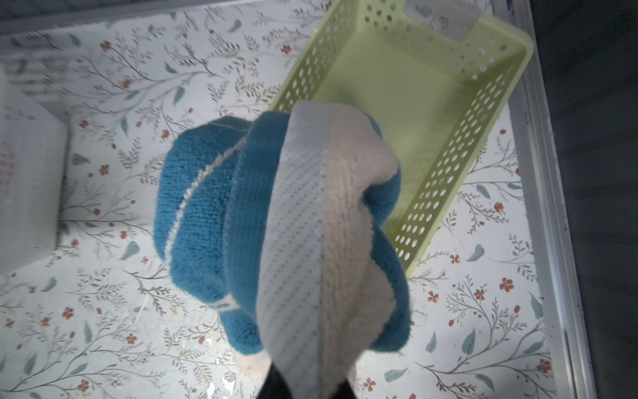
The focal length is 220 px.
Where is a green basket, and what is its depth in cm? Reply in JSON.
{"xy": [483, 103], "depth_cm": 26.3}
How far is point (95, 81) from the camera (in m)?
0.36
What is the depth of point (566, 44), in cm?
31.9
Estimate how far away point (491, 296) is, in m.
0.29
